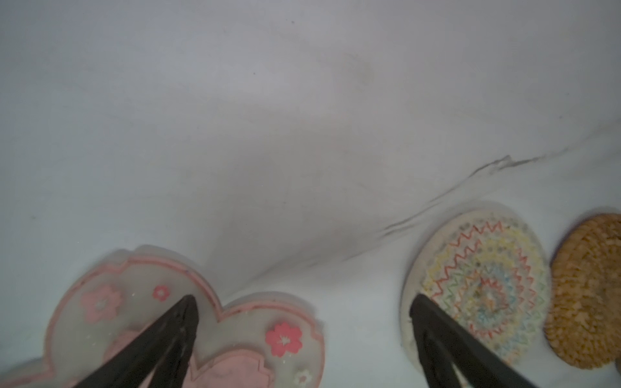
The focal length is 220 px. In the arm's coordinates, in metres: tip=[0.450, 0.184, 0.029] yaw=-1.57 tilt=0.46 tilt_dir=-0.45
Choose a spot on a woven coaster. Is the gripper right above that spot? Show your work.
Woven coaster: pixel (479, 270)
Where the gripper would land: (293, 289)
Offset right in the image ~ 0.112 m
Offset up in the image ~ -0.001 m
Image right, in the arm's axes = (cos(yaw), sin(yaw)) = (cos(-1.57), sin(-1.57)) = (0.001, -1.000)
Image up, in the arm's axes = (-sin(yaw), cos(yaw)) = (1.000, 0.001)
Move = offset right * image right + offset up * image up = 0.112 * (0.001, -1.000) + (-0.001) * (1.000, 0.001) = (-0.001, -0.112) m
New position = tip + move = (0.450, 0.184) + (-0.001, -0.112) = (0.449, 0.072) m
Length of the move = sqrt((-0.001)**2 + (-0.112)**2) = 0.112 m
Lined up (within 0.02 m)? 0.112 >= 0.02, so no
